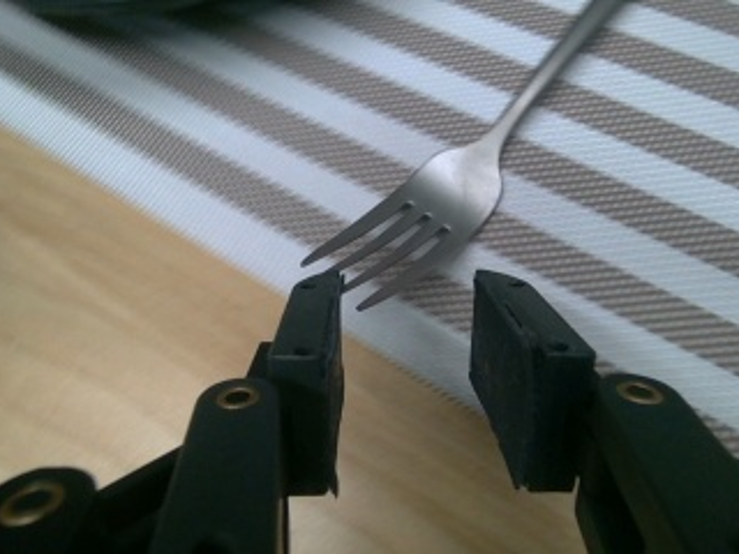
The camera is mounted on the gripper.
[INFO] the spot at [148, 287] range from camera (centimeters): 13.7
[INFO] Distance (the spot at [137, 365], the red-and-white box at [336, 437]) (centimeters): not in frame
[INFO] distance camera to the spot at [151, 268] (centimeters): 13.8
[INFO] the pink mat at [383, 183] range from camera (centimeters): not in this picture
